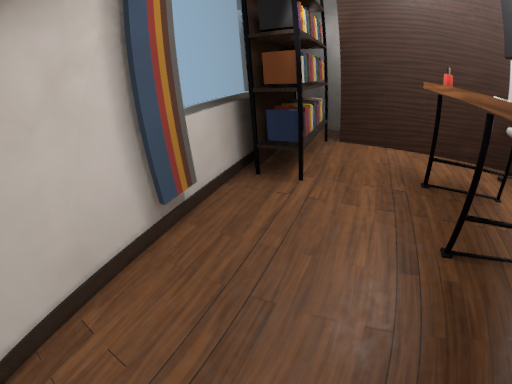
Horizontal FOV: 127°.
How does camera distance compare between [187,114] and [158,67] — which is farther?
[187,114]

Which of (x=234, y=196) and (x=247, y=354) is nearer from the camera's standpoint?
(x=247, y=354)

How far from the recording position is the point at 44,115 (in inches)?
21.37

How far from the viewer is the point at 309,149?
2.20m

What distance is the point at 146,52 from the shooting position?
2.574 ft

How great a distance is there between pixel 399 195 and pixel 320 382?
4.118ft

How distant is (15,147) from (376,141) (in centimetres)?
271.5

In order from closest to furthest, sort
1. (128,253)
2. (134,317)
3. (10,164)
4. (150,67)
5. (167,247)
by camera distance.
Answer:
1. (10,164)
2. (134,317)
3. (150,67)
4. (128,253)
5. (167,247)

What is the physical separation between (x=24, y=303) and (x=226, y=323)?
0.82 meters

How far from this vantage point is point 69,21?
1.630ft

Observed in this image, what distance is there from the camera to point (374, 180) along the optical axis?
154.6cm

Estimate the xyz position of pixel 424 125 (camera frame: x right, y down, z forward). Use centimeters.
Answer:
(170.2, -67.2, 184.4)

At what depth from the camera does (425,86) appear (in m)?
1.22

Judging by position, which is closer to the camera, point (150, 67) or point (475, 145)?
point (150, 67)

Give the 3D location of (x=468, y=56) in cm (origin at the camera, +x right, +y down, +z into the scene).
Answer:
(204.1, -130.2, 127.2)

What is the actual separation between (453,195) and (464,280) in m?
0.86

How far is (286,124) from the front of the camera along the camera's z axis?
4.971 feet

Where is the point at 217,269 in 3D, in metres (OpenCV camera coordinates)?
(-0.166, 0.334, 0.952)

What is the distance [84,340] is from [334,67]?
3237mm

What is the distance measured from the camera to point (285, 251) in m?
1.02

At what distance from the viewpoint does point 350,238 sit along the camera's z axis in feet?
3.44

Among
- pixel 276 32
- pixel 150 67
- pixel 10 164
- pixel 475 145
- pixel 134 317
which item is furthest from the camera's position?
pixel 475 145

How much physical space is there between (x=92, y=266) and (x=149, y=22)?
1.10m
